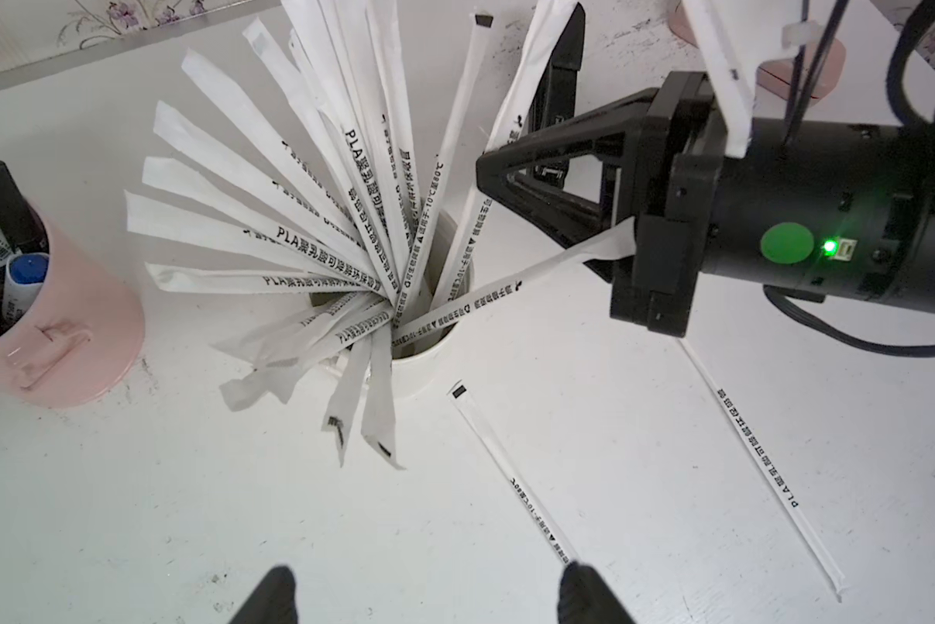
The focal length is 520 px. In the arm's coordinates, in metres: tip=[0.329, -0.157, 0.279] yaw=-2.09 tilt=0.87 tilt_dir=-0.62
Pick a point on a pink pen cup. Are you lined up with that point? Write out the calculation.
Pink pen cup: pixel (70, 322)
Where the gripper would land if lowered vertically: (392, 545)
Gap right in the picture: about -0.181 m
Gap up in the picture: about 0.107 m
Picture right, in the arm's axes = (cos(yaw), sin(yaw)) = (cos(-2.09), sin(-2.09)) = (-0.496, -0.868)
Picture up, in the arm's axes = (-sin(yaw), cos(yaw)) = (0.868, -0.496)
Move = gap right * picture right + gap up * picture up = -0.181 * (-0.496, -0.868) + 0.107 * (0.868, -0.496) = (0.183, 0.104) m
Target = tip + move = (0.329, -0.157) + (0.183, 0.104) = (0.512, -0.053) m
Length of the move = sqrt(0.183^2 + 0.104^2) = 0.210 m
Lined up (within 0.02 m)? 0.210 >= 0.02, so no
